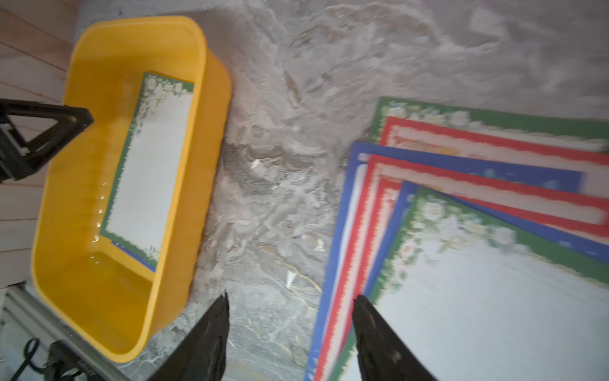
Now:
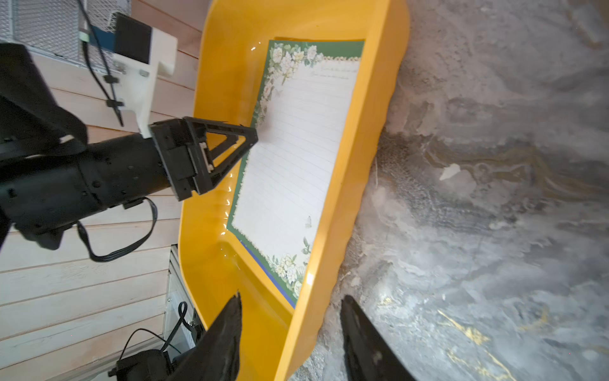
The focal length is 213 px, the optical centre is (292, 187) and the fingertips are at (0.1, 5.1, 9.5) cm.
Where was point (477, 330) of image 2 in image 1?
[270, 244]
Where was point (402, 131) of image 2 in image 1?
[234, 142]
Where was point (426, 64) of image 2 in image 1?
[242, 106]
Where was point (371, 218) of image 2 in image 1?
[220, 198]
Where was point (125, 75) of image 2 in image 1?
out of view
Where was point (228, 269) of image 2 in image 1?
[101, 274]
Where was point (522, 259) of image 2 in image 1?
[282, 202]
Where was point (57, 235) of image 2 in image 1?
out of view
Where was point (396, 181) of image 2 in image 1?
[232, 172]
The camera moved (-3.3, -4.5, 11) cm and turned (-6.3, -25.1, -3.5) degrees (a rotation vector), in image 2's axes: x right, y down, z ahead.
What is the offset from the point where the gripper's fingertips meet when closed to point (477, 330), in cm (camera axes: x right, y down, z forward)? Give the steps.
Match in image 1: (270, 244)
Lens distortion: small
Corrected for the turn = (270, 244) rotated by (6.3, 25.1, 3.5) degrees = (363, 223)
Shift in x = 363 − 477 = -114 px
Pixels from centre = 363 − 292 = 71 px
Depth = (focal length × move right − pixels from centre × move ahead) / shift = (213 × (-3.3) − 71 × 11) / (-114) = (-702.9 − 781) / (-114) = -1483.9 / (-114) = 13.0 cm
Right of the camera ≈ 11.3 cm
Down from the camera ≈ 8.1 cm
Offset = (right, down, depth) − fingertips = (11.3, 8.1, 13.0) − (0.1, 5.1, 9.5) = (11.2, 3.0, 3.5) cm
If I closed now, would that point be between the fingertips? no
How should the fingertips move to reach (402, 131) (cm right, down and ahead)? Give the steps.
Match in image 1: (234, 142)
Lens distortion: small
Corrected for the turn = (234, 142) rotated by (6.3, 25.1, 3.5) degrees = (332, 117)
Shift in x = 332 − 402 = -70 px
Pixels from centre = 332 − 292 = 40 px
Depth = (focal length × move right − pixels from centre × move ahead) / shift = (213 × (-3.3) − 40 × 11) / (-70) = (-702.9 − 440) / (-70) = -1142.9 / (-70) = 16.3 cm
Right of the camera ≈ 8.5 cm
Down from the camera ≈ -4.0 cm
Offset = (right, down, depth) − fingertips = (8.5, -4.0, 16.3) − (0.1, 5.1, 9.5) = (8.4, -9.1, 6.8) cm
If I closed now, would that point be between the fingertips? no
